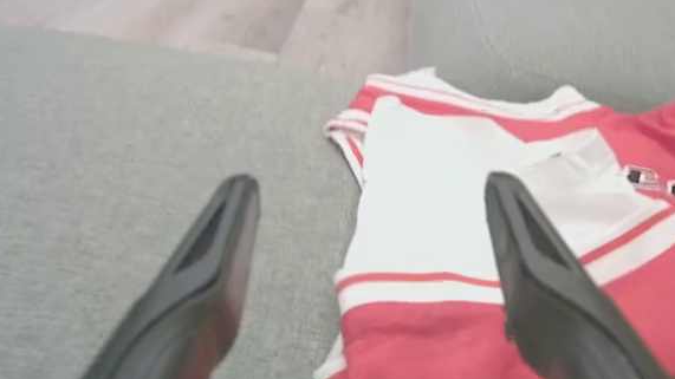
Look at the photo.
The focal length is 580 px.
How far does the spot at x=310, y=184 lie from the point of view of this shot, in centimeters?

Looks like 25.9 cm.

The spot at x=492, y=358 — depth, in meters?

0.173 m.

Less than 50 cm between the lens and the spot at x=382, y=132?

Yes

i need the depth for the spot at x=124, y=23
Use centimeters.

Looks like 119.8 cm.

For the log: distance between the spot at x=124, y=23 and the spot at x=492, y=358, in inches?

About 47.3 in.

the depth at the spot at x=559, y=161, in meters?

It's roughly 0.241 m from the lens.

